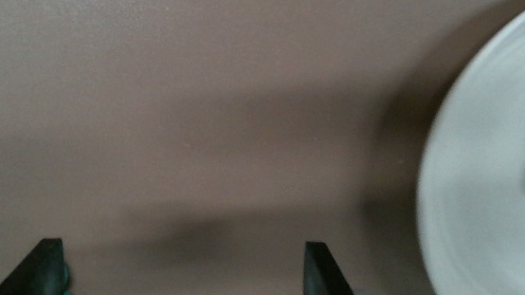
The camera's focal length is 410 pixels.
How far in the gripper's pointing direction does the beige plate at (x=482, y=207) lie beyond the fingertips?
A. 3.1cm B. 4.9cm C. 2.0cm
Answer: A
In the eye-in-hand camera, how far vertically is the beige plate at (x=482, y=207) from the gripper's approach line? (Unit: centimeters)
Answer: 0.5cm up
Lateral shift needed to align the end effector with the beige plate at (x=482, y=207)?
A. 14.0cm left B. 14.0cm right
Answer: B
